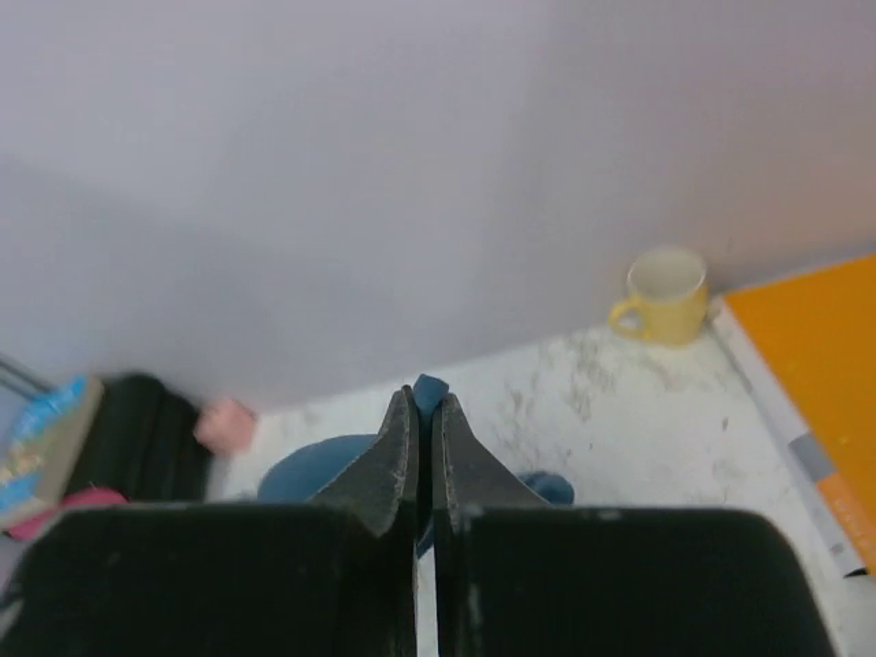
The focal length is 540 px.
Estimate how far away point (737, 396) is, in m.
0.579
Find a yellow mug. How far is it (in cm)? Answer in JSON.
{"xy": [667, 288], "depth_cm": 63.9}
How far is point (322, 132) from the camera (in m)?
0.512
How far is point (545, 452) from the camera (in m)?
0.634
